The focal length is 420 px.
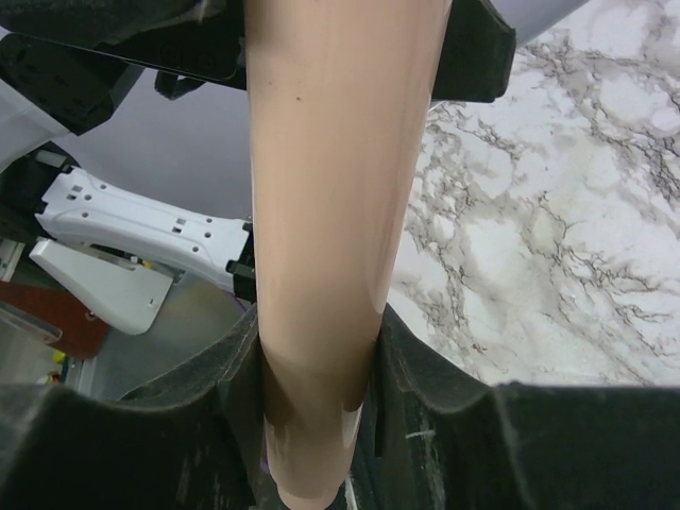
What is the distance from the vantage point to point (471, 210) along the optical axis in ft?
1.57

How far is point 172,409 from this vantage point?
2.23 inches

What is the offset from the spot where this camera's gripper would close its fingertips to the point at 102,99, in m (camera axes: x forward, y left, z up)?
(0.074, 0.125, 0.105)

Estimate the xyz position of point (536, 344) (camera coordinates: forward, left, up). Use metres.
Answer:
(0.364, -0.169, -0.076)

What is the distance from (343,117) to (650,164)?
0.44 m

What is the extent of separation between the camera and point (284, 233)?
8.6 centimetres

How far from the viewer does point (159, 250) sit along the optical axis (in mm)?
403

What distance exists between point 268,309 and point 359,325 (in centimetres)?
2.3

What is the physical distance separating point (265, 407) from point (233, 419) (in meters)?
0.04

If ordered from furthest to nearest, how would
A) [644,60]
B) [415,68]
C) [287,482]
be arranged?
[644,60]
[287,482]
[415,68]

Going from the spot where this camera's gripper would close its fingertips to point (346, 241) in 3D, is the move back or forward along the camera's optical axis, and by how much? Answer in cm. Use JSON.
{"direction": "back", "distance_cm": 6.3}

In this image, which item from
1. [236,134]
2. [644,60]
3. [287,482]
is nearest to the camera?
[287,482]

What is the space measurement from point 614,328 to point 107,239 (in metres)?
0.47

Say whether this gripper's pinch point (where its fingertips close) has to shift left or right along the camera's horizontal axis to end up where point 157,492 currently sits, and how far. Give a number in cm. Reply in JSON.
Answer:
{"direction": "left", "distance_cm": 1.9}

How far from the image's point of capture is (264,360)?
11.0 cm

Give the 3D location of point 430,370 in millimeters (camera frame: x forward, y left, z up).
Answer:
(85, -18, -23)

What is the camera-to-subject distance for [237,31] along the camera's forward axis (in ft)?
0.41

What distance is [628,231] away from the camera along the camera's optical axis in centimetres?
37.3

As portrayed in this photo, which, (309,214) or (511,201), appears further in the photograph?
(511,201)

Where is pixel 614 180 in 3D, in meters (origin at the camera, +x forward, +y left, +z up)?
(0.406, -0.267, 0.077)

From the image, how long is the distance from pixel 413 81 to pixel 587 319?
352 millimetres

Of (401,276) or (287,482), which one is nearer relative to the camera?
(287,482)

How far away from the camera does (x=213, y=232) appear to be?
1.344 ft

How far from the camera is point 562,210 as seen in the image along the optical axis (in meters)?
0.42

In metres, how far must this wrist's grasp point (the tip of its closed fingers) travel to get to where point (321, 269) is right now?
0.06

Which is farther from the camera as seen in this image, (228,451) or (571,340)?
(571,340)

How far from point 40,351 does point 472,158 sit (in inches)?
102.05
